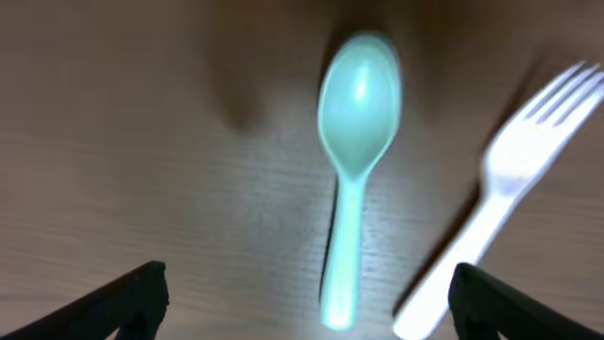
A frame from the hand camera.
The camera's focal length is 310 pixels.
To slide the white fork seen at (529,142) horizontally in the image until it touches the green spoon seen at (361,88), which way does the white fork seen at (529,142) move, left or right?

Left.

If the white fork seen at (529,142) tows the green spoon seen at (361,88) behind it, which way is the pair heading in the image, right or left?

Right.

